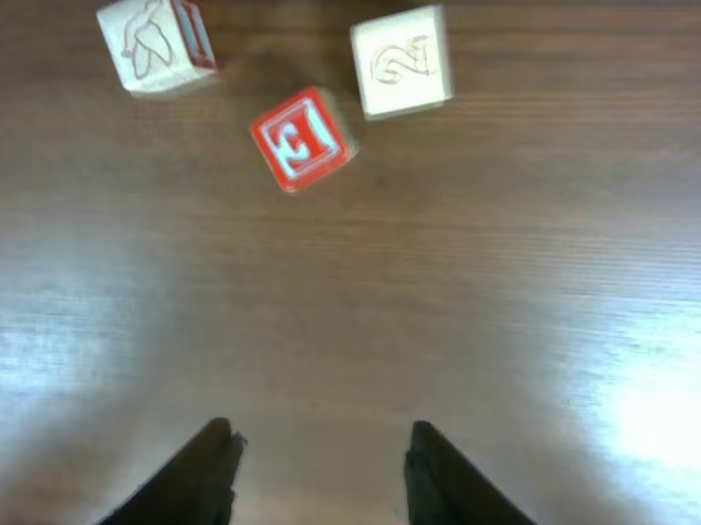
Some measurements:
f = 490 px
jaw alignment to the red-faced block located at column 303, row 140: left 0.006 m and up 0.038 m
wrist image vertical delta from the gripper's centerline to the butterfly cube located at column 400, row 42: up 0.073 m
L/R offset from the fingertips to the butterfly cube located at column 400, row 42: right 0.028 m
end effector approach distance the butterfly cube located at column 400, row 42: 0.114 m
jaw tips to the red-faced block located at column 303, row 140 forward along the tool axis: 0.115 m
